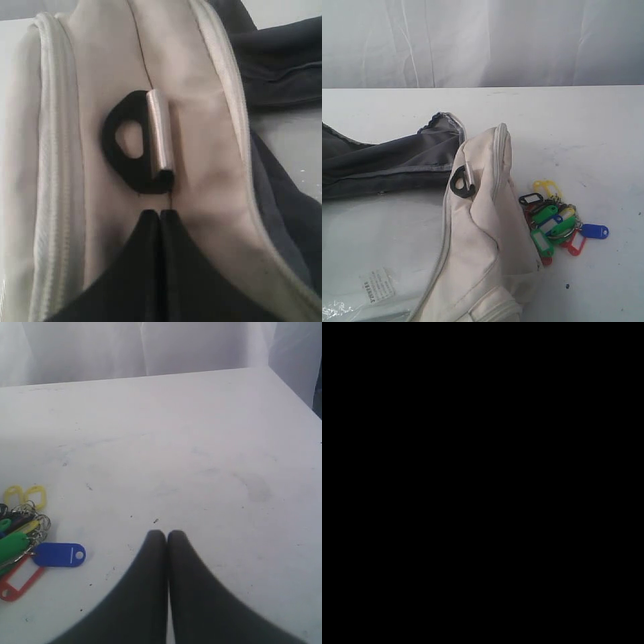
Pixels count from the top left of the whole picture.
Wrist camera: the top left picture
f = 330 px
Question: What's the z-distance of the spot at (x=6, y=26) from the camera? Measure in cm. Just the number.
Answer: 62.6

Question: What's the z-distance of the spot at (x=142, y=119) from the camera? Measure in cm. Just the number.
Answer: 16.2

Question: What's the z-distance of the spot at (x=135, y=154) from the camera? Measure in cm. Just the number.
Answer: 15.3

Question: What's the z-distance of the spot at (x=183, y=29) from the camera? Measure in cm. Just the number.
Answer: 20.1

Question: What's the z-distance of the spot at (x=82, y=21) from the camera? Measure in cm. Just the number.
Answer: 19.1

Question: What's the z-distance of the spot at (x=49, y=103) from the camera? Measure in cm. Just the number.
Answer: 13.4

